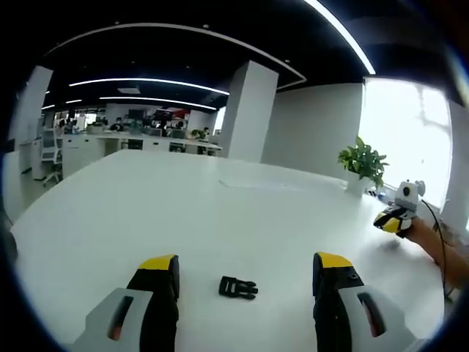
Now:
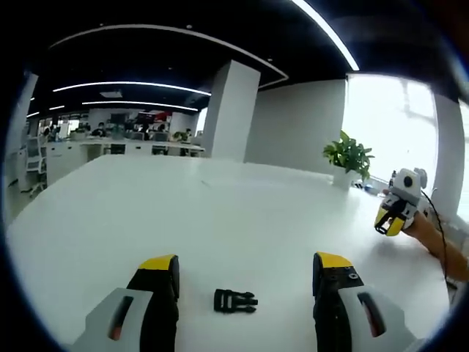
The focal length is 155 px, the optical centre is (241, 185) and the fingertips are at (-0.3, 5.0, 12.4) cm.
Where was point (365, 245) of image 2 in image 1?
[372, 250]
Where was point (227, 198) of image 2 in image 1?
[241, 198]
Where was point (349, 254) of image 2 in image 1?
[355, 257]
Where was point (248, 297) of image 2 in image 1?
[250, 285]
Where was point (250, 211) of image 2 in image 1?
[262, 212]
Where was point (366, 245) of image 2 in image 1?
[372, 250]
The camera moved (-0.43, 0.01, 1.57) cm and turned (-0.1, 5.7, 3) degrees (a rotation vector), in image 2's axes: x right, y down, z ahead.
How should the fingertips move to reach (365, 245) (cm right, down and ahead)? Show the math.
In image 1: (372, 250)
Lens distortion: too large to triangulate
Depth by eye ≈ 18.7 cm
Right of the camera ≈ 21.1 cm
Down from the camera ≈ 10.3 cm
From the fingertips = (right, down, depth) - fingertips = (21.1, 10.3, 18.7) - (-0.3, 5.0, 12.4) = (21.4, 5.3, 6.3) cm
Is that point where the fingertips would close? no
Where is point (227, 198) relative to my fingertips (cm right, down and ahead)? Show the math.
In image 1: (241, 198)
Lens distortion: small
Corrected for the turn = (241, 198) rotated by (0.1, -5.7, -3) degrees = (226, 198)
Parallax in x = 226 - 227 = -1 px, too small to triangulate
Depth by eye ≈ 31.5 cm
Right of the camera = (x - centre x) · depth / focal length = (227 - 241) · 31.5 / 155 = -2.8 cm
Down from the camera = (y - centre y) · depth / focal length = (198 - 185) · 31.5 / 155 = 2.6 cm
From the fingertips = (right, down, depth) - fingertips = (-2.8, 2.6, 31.5) - (-0.3, 5.0, 12.4) = (-2.5, -2.4, 19.1) cm
Is that point where the fingertips would close? no
